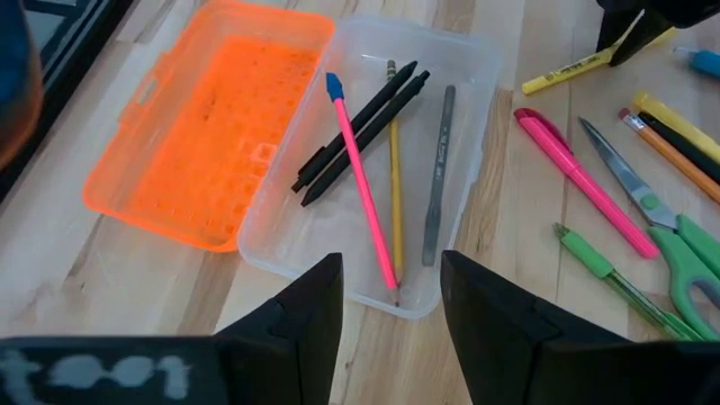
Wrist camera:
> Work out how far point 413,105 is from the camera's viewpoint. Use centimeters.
30.1 cm
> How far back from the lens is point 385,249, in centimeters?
24.8 cm
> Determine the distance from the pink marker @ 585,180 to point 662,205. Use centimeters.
5.2 cm
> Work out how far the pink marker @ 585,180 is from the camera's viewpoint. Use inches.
10.1 in
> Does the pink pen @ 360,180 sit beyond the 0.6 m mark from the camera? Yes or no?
no
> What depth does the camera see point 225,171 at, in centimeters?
29.3 cm
